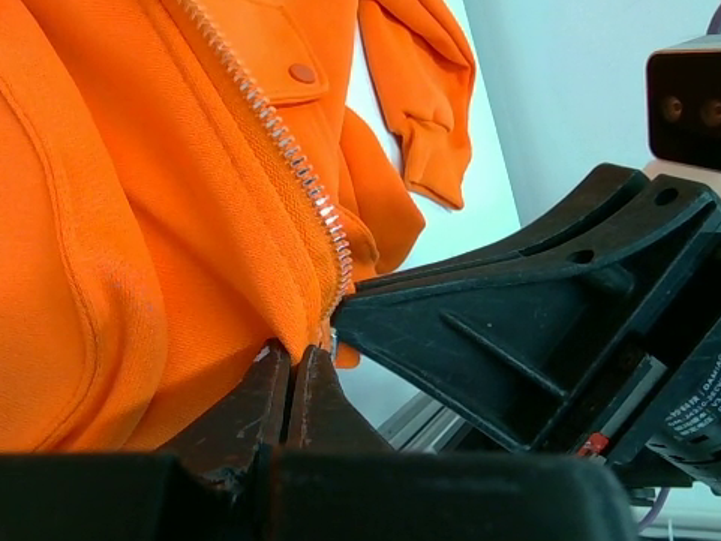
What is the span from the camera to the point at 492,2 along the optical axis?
73.6 cm

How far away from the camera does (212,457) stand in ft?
0.249

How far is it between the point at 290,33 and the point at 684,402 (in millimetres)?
276

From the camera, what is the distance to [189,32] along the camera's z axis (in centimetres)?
15.4

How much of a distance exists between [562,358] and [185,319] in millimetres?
118

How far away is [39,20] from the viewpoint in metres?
0.171

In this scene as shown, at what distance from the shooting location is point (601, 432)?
0.186 meters

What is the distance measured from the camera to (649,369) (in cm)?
18.3

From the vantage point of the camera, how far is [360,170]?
0.389 metres

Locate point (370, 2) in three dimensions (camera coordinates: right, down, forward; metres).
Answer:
(0.008, -0.210, 0.469)

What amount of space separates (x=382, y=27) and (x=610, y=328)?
36.1 centimetres

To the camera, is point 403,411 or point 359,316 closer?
point 359,316

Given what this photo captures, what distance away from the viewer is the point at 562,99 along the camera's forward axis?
2.352ft

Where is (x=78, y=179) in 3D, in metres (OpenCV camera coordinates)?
(-0.079, -0.026, 0.162)

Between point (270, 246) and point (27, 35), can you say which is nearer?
point (270, 246)

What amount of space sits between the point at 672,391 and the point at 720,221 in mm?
54

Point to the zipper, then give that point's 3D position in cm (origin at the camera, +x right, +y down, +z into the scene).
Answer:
(278, 131), at (-2.1, -3.5, 15.0)

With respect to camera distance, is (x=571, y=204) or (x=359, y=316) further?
(x=571, y=204)
